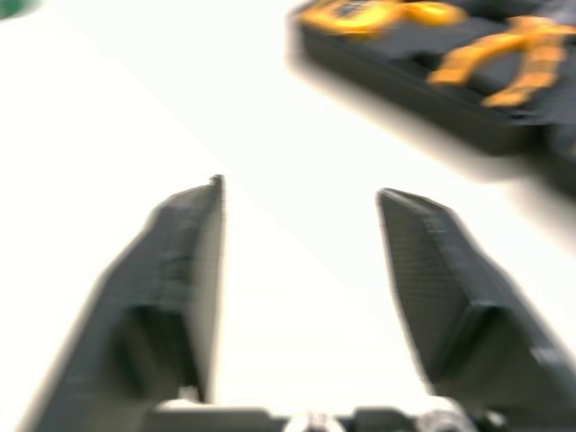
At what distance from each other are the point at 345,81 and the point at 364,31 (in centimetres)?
3.6

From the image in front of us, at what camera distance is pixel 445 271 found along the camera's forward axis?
2.52 inches

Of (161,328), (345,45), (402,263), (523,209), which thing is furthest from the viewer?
(345,45)

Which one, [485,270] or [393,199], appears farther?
[393,199]

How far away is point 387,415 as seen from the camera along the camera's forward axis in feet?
0.19

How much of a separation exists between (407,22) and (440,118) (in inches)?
3.70

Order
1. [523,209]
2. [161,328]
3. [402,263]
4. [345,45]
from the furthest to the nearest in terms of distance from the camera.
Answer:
[345,45] → [523,209] → [402,263] → [161,328]

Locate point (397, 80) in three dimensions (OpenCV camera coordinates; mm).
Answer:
(71, -87, 225)

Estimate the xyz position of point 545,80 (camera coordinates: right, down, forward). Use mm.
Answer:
(150, -79, 202)

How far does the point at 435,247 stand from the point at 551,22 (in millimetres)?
259

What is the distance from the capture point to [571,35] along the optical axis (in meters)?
0.23

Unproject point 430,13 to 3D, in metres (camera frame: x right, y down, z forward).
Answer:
(0.104, -0.147, 0.254)

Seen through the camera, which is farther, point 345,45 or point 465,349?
point 345,45

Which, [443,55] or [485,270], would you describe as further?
[443,55]

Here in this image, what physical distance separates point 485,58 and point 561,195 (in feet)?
0.33

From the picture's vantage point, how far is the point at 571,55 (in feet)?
0.71

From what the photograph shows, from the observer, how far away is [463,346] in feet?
0.21

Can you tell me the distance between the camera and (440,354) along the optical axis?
0.217 feet

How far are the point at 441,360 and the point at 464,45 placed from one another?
0.24 m

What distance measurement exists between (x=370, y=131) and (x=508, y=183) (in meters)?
0.09

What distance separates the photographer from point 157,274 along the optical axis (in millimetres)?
61

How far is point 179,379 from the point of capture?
0.212ft

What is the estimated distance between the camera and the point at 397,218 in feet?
0.29
